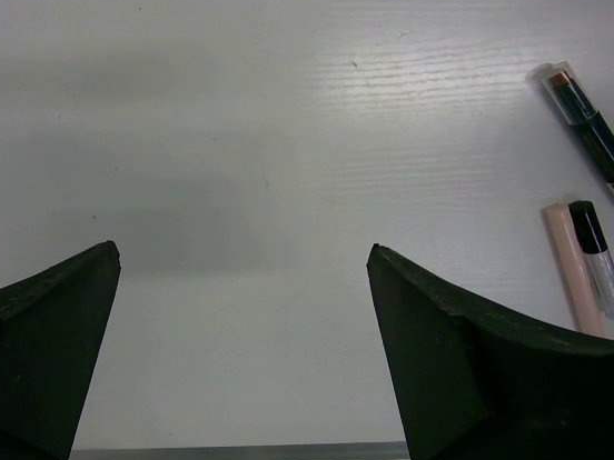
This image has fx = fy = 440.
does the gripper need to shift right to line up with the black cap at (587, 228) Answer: yes
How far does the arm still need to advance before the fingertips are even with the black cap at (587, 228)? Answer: around 0.085 m
